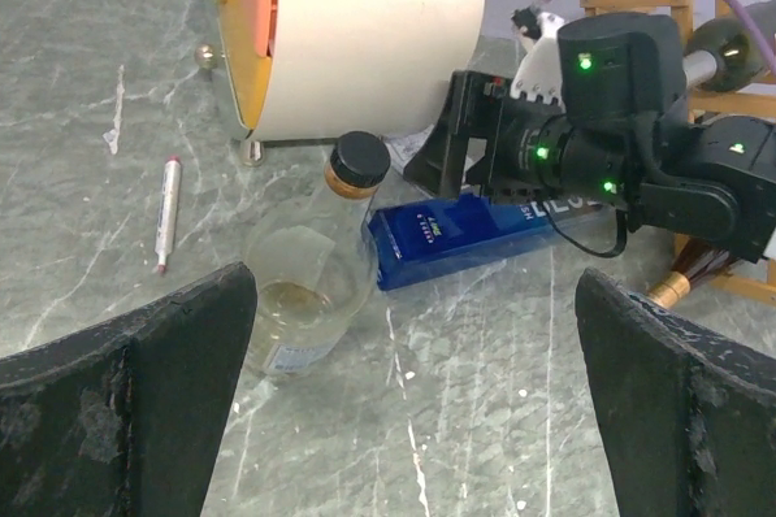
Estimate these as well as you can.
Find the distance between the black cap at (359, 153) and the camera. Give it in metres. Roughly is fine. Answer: 0.27
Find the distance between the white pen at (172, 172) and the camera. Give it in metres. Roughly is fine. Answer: 0.49
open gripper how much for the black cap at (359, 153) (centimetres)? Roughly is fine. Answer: 3
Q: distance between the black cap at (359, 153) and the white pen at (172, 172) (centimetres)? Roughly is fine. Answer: 30
